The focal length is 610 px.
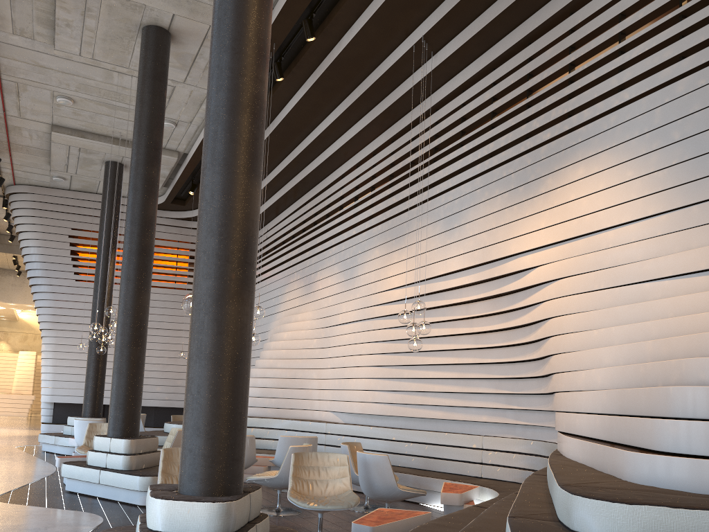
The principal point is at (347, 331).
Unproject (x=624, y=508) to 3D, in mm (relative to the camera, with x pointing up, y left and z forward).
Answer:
(-735, -1155, 2542)

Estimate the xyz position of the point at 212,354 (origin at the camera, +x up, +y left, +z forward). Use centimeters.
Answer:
(-13, 77, 350)

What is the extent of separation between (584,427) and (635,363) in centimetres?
61

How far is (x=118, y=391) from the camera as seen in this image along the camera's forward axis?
7.41 meters

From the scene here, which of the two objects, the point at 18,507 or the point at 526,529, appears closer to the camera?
the point at 526,529

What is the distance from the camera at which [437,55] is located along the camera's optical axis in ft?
24.6

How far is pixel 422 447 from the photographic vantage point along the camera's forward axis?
8376 mm

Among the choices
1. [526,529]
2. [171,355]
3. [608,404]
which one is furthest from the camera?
[171,355]

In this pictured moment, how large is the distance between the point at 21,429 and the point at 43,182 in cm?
750

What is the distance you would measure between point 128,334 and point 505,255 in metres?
4.56

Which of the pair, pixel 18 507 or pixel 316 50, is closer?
pixel 18 507

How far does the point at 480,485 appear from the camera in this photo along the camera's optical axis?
7.08 m

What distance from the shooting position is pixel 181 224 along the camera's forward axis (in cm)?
1593

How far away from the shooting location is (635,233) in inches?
201

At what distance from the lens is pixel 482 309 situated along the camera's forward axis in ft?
23.6

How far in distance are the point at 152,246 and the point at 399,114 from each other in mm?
3978

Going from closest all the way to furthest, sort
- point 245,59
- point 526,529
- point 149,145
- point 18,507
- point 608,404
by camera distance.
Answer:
point 526,529
point 245,59
point 608,404
point 18,507
point 149,145

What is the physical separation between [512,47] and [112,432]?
6410mm

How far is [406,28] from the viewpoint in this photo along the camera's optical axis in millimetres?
7373

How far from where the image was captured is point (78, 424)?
10.2 metres

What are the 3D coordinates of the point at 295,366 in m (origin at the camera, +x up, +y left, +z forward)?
(-0.61, 0.94, 11.02)

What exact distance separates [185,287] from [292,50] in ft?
27.9
